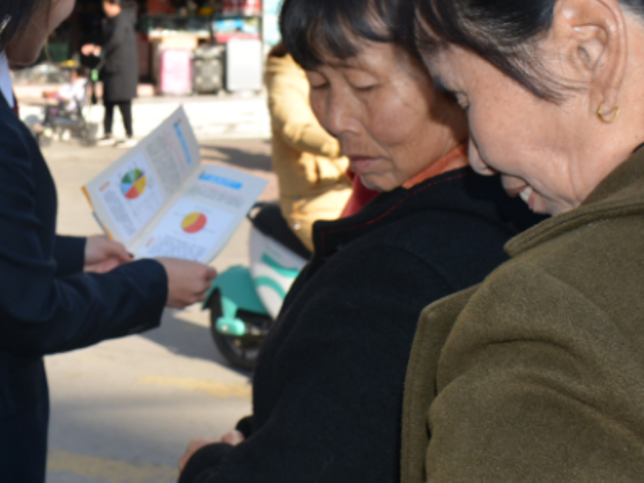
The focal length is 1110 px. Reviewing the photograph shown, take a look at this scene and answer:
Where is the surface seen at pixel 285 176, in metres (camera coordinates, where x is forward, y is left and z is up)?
(4.70, 0.16, 0.28)

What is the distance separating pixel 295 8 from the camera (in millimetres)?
1840

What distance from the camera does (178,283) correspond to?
238 cm

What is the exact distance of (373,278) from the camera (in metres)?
1.42

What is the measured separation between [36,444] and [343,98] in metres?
0.92

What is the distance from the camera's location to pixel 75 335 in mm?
2046

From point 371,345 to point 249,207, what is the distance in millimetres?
1415

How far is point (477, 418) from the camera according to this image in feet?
2.96

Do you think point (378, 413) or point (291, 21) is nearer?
point (378, 413)

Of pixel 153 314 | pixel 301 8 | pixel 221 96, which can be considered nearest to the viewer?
pixel 301 8

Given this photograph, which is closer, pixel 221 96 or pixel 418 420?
pixel 418 420

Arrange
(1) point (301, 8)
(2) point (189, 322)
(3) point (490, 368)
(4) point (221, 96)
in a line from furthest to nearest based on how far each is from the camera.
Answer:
(4) point (221, 96), (2) point (189, 322), (1) point (301, 8), (3) point (490, 368)

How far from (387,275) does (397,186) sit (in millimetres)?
430

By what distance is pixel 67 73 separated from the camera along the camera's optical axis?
12.7 metres

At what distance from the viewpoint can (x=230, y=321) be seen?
4.78 meters

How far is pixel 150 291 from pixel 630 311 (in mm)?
1502

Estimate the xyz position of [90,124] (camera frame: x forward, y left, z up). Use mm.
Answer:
(11137, 2373, 1195)

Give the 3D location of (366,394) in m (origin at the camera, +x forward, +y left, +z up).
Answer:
(1.39, -0.05, -0.18)

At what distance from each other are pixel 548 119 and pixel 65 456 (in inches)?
124

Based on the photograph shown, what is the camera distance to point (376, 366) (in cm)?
139

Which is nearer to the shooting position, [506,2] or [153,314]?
[506,2]

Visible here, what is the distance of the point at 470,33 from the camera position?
1.18 metres

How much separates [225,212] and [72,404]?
197 centimetres
